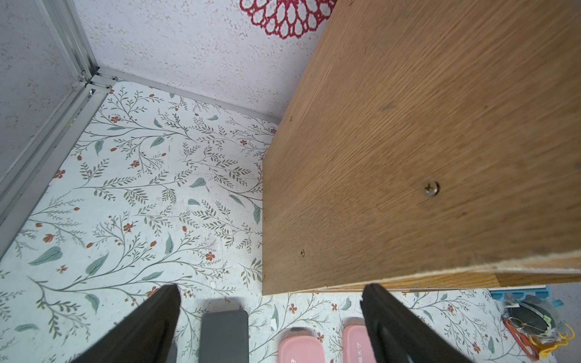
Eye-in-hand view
Which way is the pink case located at 301,348 from the hand, and how far along each of the hand's axes?
0.039 meters to the right, then 0.275 meters down, then 0.109 meters forward
